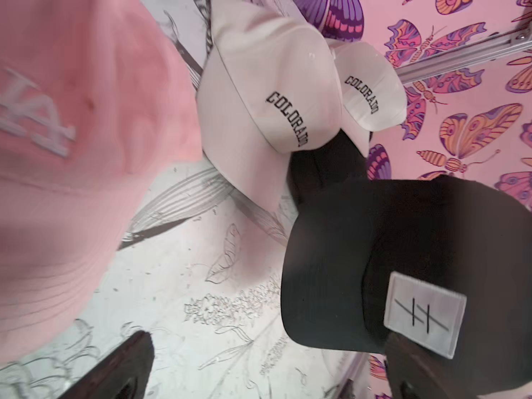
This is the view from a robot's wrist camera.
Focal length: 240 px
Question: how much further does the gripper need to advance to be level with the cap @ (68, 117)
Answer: 5.3 cm or so.

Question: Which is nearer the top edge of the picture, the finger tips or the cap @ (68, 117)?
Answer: The cap @ (68, 117) is nearer the top of the picture than the finger tips.

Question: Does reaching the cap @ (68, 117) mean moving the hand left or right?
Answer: Hmm, left.

